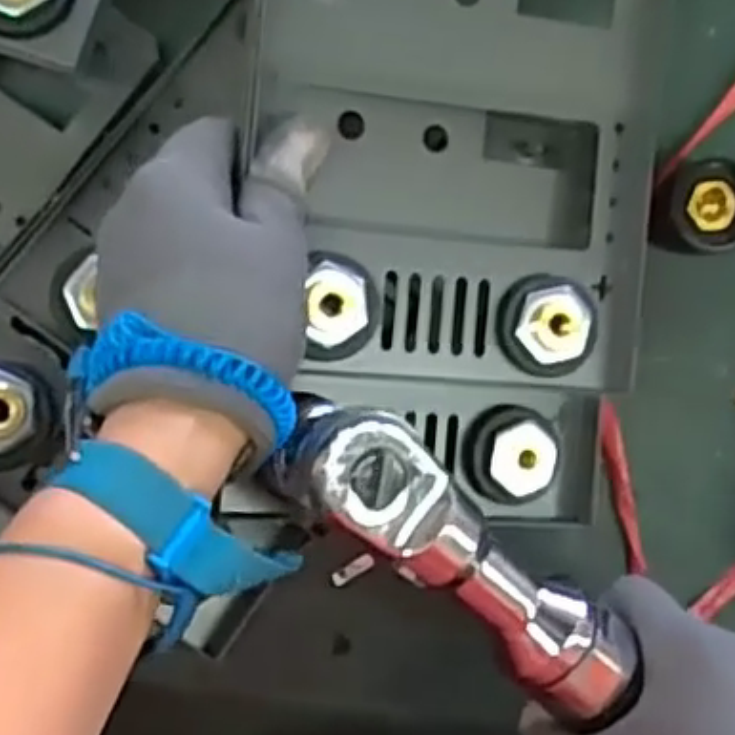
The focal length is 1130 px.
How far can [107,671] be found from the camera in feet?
1.030

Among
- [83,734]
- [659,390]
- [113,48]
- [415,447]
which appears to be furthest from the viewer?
[659,390]

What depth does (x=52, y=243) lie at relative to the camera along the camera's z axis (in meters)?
0.412

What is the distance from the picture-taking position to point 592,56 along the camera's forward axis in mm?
427

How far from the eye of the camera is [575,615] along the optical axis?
0.364 m

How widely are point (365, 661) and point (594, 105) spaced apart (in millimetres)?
243

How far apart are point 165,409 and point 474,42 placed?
18.5 centimetres

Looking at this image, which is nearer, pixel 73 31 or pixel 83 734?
pixel 83 734

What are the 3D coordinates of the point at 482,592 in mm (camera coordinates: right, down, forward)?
(37, 72, 363)

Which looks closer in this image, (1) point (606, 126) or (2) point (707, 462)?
(1) point (606, 126)

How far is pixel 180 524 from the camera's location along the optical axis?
0.322 m

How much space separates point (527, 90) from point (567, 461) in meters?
0.146

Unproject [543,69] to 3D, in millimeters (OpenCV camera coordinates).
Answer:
(66, -111, 423)

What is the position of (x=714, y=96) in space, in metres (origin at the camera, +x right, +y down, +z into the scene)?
(0.146, -0.114, 0.475)

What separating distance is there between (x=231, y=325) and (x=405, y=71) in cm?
12.4

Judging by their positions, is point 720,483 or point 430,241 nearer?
point 430,241

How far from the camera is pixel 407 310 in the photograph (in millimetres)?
415

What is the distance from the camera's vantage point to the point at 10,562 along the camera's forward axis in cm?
30.7

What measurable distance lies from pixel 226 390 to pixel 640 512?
0.228 meters

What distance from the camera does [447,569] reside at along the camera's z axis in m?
0.356

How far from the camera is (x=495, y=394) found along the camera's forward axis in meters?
0.445

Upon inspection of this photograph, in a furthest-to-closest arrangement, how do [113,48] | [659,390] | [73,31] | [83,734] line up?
[659,390] > [113,48] > [73,31] > [83,734]

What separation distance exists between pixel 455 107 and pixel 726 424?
184 mm
